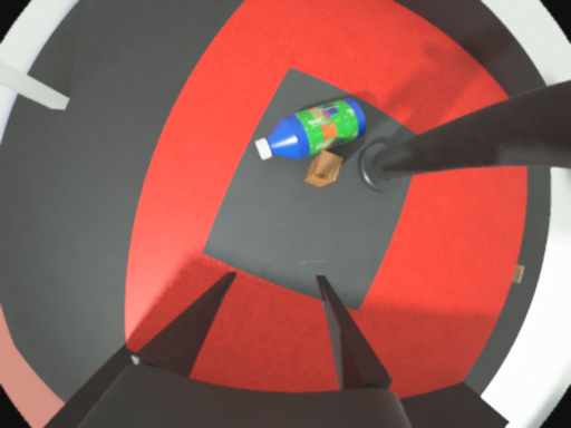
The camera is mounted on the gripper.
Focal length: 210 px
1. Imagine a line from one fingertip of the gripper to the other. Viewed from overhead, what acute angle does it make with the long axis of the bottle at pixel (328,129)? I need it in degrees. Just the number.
24
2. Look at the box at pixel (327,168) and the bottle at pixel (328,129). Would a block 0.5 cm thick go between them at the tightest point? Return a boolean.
True
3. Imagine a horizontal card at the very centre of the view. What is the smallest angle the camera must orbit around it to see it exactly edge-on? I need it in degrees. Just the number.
86
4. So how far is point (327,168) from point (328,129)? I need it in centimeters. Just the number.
6.5
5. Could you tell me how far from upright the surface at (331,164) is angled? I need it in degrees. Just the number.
90
